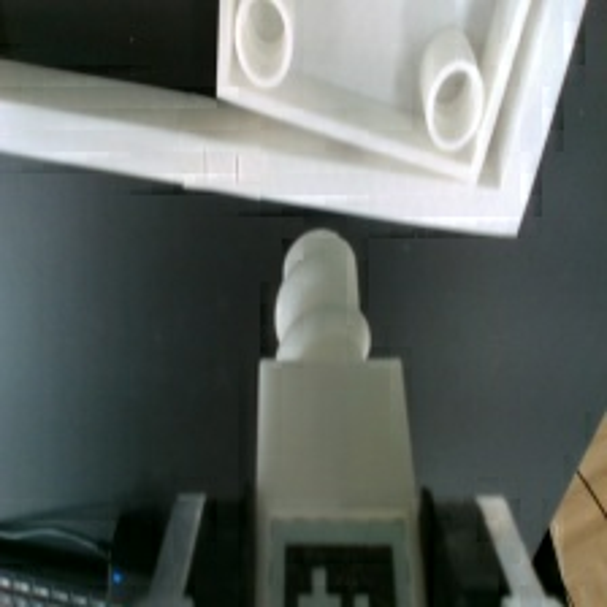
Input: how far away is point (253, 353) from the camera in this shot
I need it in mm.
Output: 374
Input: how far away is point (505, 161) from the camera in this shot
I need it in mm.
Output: 264
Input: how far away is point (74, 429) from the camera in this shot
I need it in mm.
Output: 412
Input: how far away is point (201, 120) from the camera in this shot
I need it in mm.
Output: 271
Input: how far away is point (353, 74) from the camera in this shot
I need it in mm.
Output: 274
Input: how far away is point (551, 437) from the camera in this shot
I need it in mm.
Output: 402
